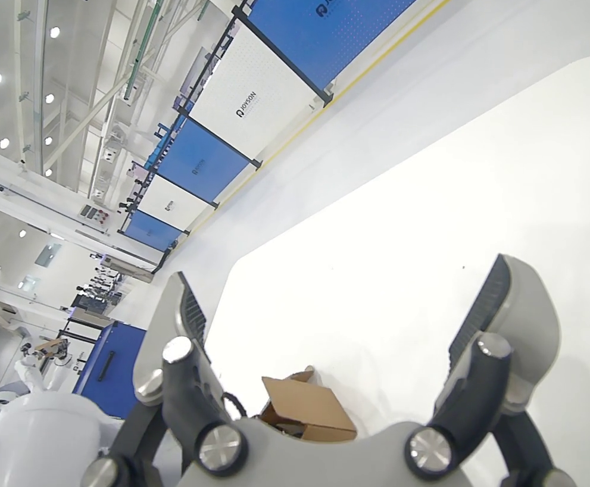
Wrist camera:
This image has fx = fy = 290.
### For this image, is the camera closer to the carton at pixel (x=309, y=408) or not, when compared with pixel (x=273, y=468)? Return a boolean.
false

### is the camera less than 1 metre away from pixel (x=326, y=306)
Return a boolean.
true

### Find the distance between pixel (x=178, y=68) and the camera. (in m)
Depth: 4.367 metres.

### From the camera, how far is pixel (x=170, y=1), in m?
Estimated at 3.648 metres.

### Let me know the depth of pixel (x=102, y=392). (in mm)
1291 millimetres or so.

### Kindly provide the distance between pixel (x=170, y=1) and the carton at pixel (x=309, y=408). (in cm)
Estimated: 486.5 centimetres.

